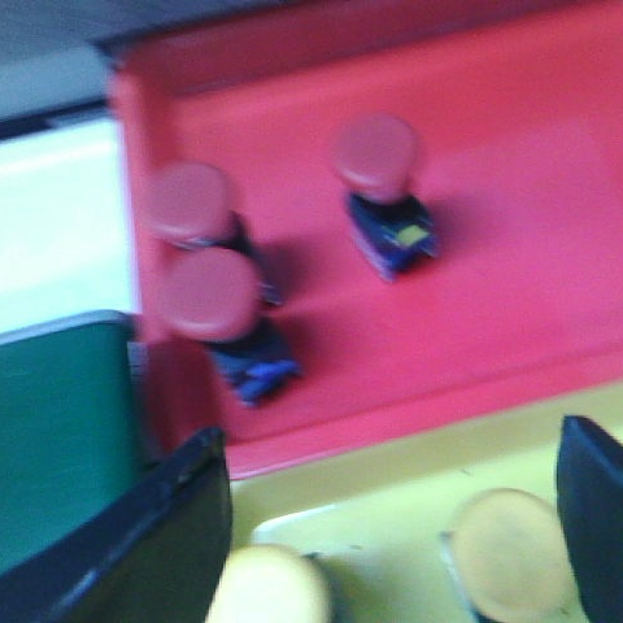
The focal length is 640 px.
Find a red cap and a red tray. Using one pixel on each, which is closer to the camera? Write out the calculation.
Red cap: pixel (212, 286), depth ≈ 23.6 cm
Red tray: pixel (613, 182), depth ≈ 34.1 cm
Depths: 23.6 < 34.1
Answer: red cap
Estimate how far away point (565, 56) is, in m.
0.383
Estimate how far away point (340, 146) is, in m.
0.265
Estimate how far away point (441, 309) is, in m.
0.311
